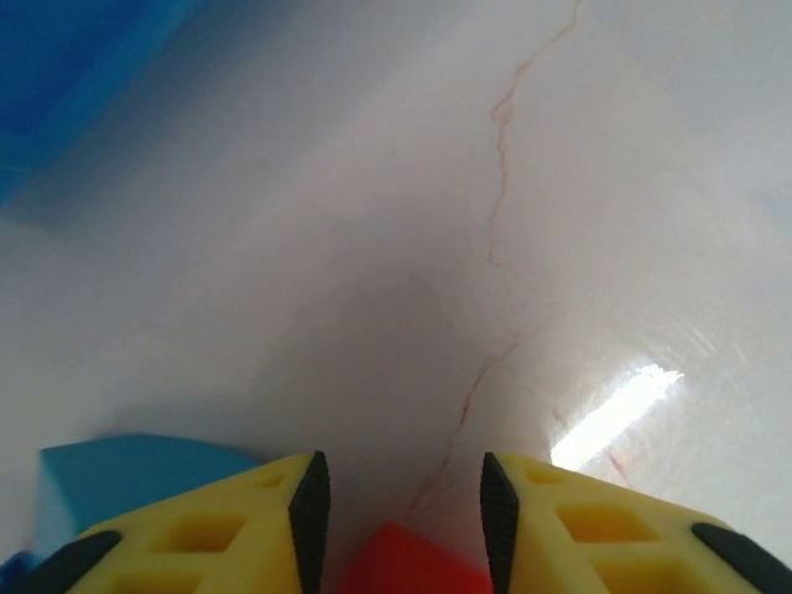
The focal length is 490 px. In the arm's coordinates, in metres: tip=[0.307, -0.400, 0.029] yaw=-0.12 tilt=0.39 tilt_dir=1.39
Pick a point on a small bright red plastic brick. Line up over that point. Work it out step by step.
Small bright red plastic brick: pixel (397, 562)
Going straight down, the gripper lands at: (403, 461)
Error right in the image ≈ -0.002 m
Error up in the image ≈ -0.020 m
Image right, in the arm's axes = (cos(yaw), sin(yaw)) = (cos(-0.12), sin(-0.12)) = (0.993, -0.120)
Image up, in the arm's axes = (-sin(yaw), cos(yaw)) = (0.120, 0.993)
Move = error right × image right + error up × image up = -0.002 × (0.993, -0.120) + (-0.020) × (0.120, 0.993) = (-0.004, -0.020) m
New position = tip + move = (0.307, -0.400) + (-0.004, -0.020) = (0.303, -0.420) m
Distance to move = √((-0.004)² + (-0.020)²) = 0.02040 m
Already lined up (within 0.02 m)? 0.02040 ≥ 0.02, so no
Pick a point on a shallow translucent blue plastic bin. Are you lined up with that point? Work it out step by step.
Shallow translucent blue plastic bin: pixel (69, 52)
Going straight down, the gripper lands at: (403, 461)
Error right in the image ≈ -0.044 m
Error up in the image ≈ 0.070 m
Image right, in the arm's axes = (cos(yaw), sin(yaw)) = (cos(-0.12), sin(-0.12)) = (0.993, -0.120)
Image up, in the arm's axes = (-sin(yaw), cos(yaw)) = (0.120, 0.993)
Move = error right × image right + error up × image up = -0.044 × (0.993, -0.120) + 0.070 × (0.120, 0.993) = (-0.035, 0.075) m
New position = tip + move = (0.307, -0.400) + (-0.035, 0.075) = (0.272, -0.325) m
Distance to move = √((-0.035)² + 0.075²) = 0.083 m
Lined up (within 0.02 m)? 0.083 ≥ 0.02, so no
